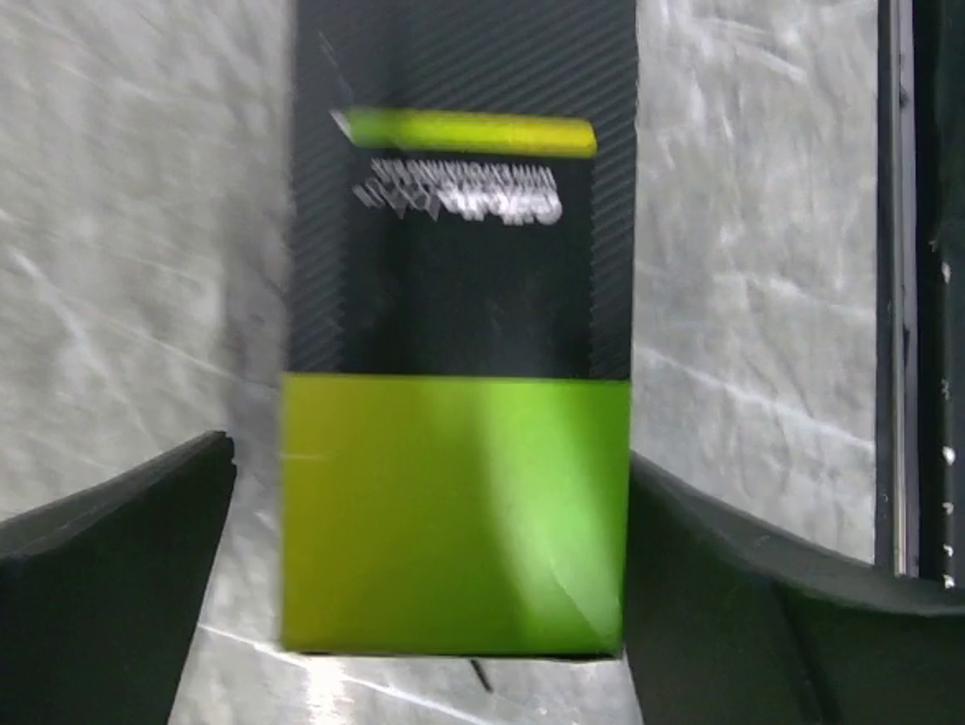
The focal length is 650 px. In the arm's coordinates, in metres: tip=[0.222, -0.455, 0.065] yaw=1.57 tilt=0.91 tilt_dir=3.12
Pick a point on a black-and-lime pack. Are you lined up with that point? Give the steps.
Black-and-lime pack: at (458, 388)
Where the gripper would land, going straight down: (410, 451)
Error right in the image ≈ 0.008 m
Error up in the image ≈ 0.015 m
Image right, in the arm's axes = (cos(yaw), sin(yaw)) = (cos(1.57), sin(1.57)) = (0.001, 1.000)
Image up, in the arm's axes = (-sin(yaw), cos(yaw)) = (-1.000, 0.001)
Move = error right × image right + error up × image up = 0.008 × (0.001, 1.000) + 0.015 × (-1.000, 0.001) = (-0.015, 0.008) m
Goal = tip + move = (0.222, -0.455) + (-0.015, 0.008) = (0.207, -0.447) m
Distance to move = √((-0.015)² + 0.008²) = 0.017 m
Lined up (within 0.02 m)? 0.017 < 0.02, so yes
